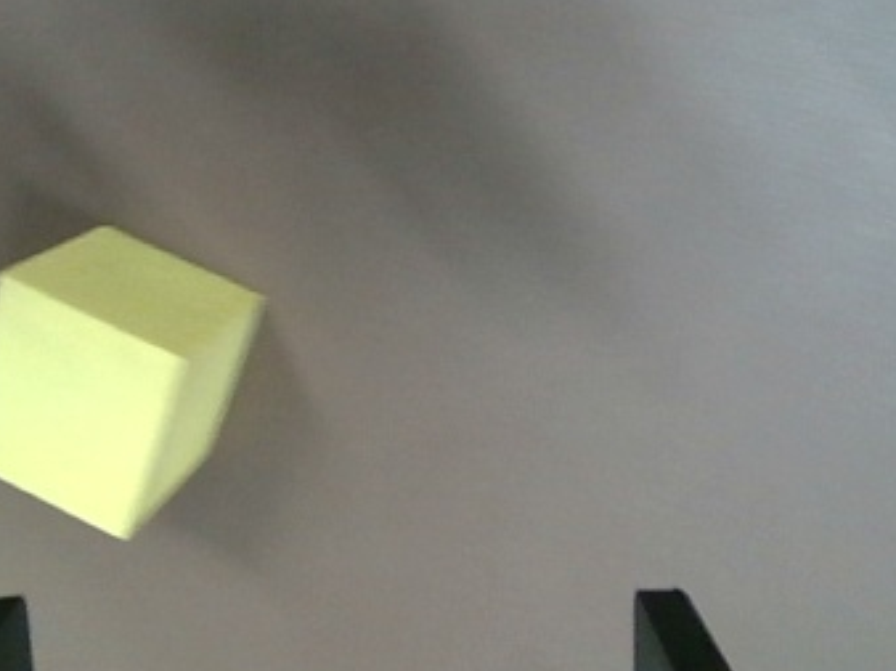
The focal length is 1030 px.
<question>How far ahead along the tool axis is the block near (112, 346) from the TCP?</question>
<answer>126 millimetres</answer>
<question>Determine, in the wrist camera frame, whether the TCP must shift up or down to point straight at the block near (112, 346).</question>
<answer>up</answer>
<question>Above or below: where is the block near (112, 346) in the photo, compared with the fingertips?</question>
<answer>above</answer>
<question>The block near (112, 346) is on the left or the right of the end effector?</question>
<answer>left</answer>
